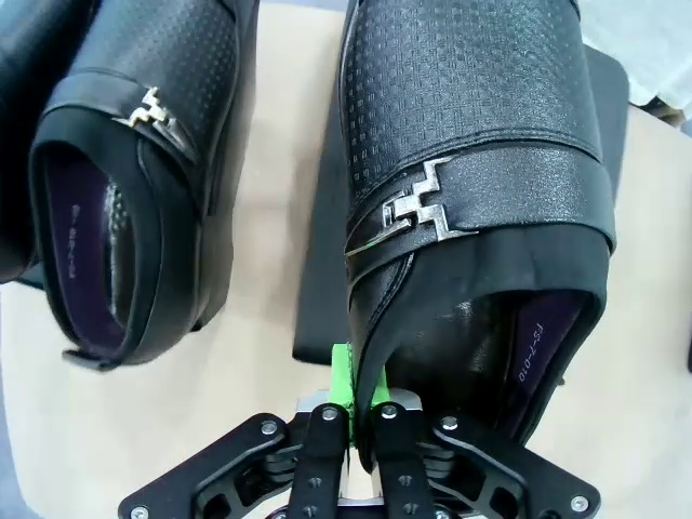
Q1. As seen in the photo, which lies farther from the camera: point column 201, row 284 or point column 228, row 335?
A1. point column 228, row 335

Q2. Tell me how far it is between point column 331, row 233 and point column 228, row 335. (Unit: cm)
A2. 13.9

Q3. Is point column 45, row 117 set back farther from the camera than point column 325, row 202?
A3. No.

Q4. How far is point column 331, row 233 from me, looking through this camera in cm?
A4. 23.5

